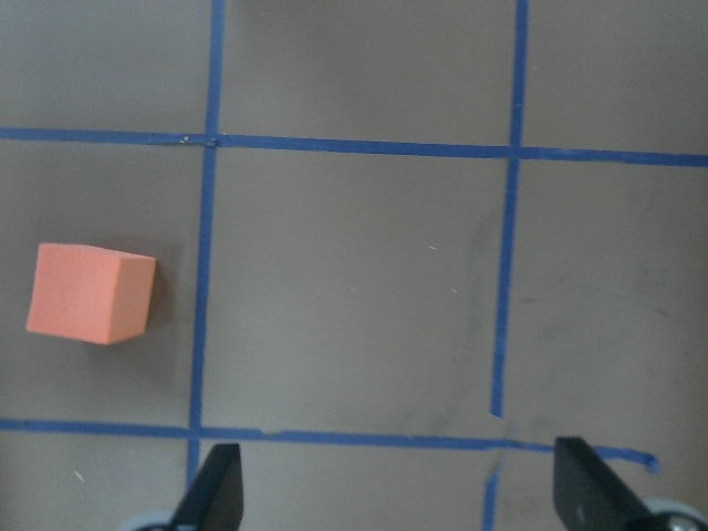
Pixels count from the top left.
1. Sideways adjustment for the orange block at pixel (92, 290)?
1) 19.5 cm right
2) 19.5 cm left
2)
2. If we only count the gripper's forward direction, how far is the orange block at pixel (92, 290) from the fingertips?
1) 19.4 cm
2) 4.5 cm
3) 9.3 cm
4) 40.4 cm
1)
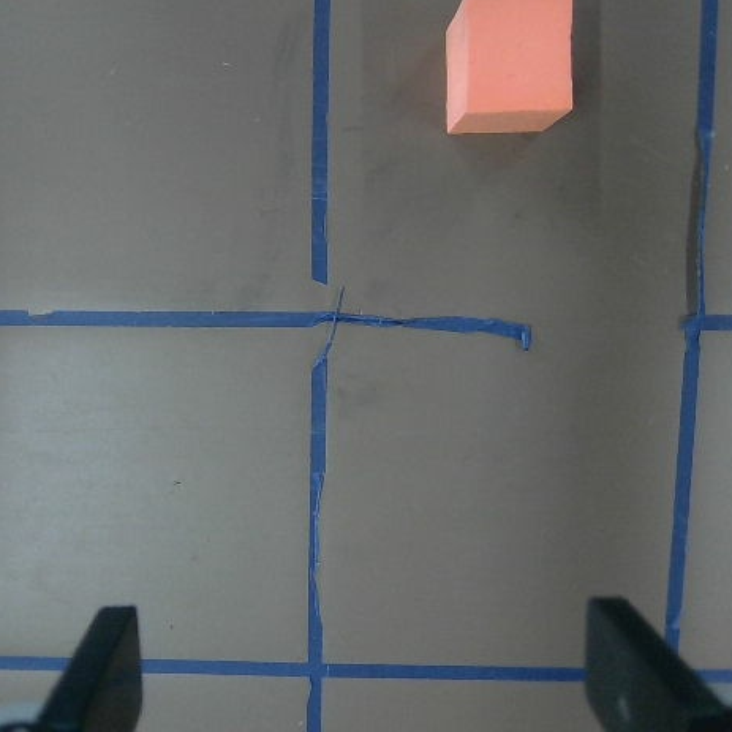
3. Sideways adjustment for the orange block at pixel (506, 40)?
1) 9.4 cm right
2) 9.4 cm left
1)
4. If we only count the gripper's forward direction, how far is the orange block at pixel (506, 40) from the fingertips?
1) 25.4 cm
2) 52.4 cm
1)
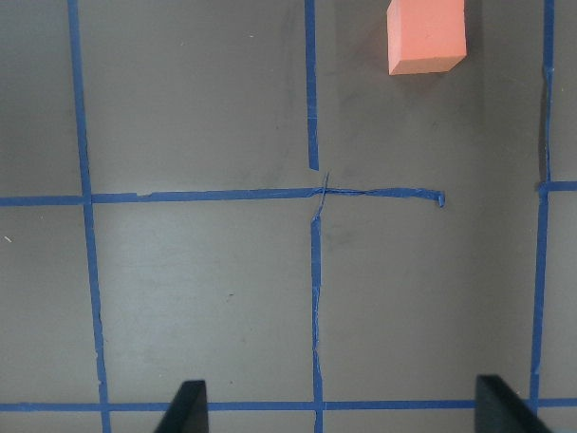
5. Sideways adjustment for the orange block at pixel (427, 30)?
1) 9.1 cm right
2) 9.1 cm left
1)
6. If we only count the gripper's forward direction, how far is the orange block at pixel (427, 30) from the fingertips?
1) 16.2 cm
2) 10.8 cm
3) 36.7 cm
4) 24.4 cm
4)
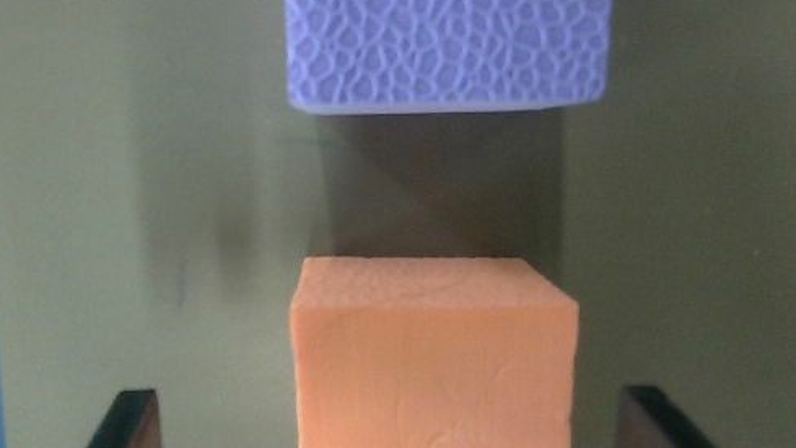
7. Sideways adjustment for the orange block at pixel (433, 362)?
0.9 cm right.
